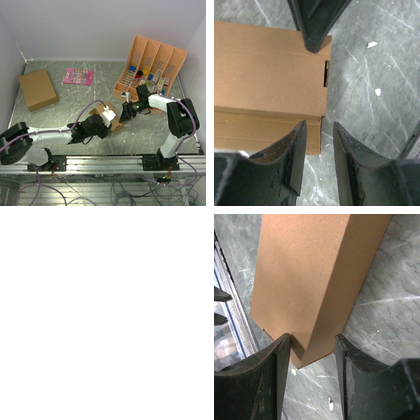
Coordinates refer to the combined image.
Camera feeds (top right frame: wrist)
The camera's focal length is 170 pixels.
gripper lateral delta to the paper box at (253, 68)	7.2 cm to the left
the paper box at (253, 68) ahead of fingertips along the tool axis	5.6 cm
